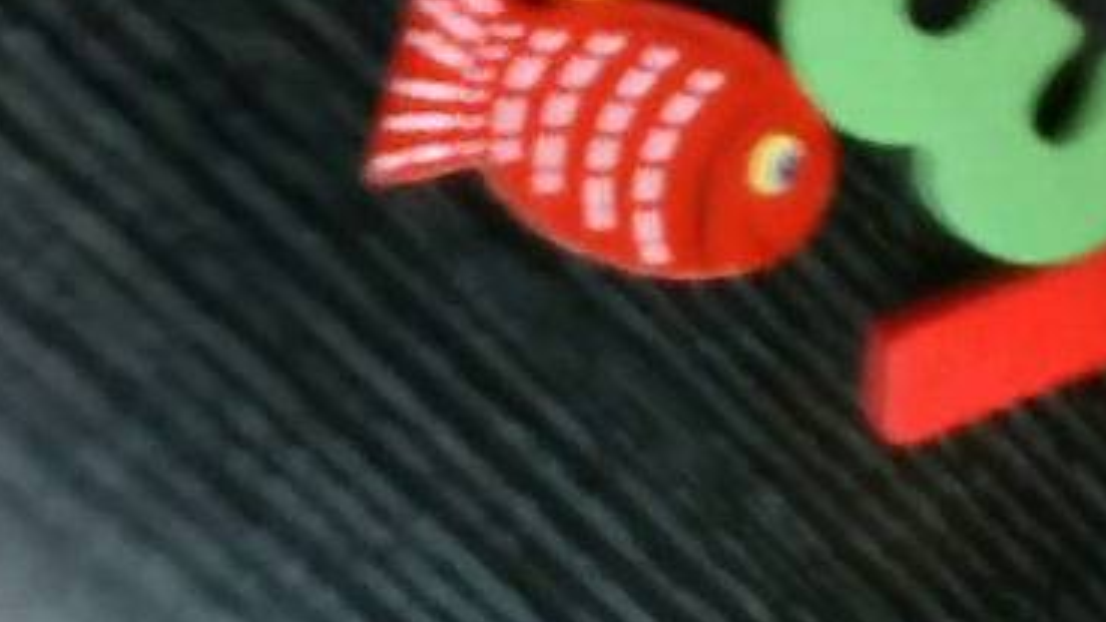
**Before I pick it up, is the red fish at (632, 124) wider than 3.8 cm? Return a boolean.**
false

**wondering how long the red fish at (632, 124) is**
3.9 cm

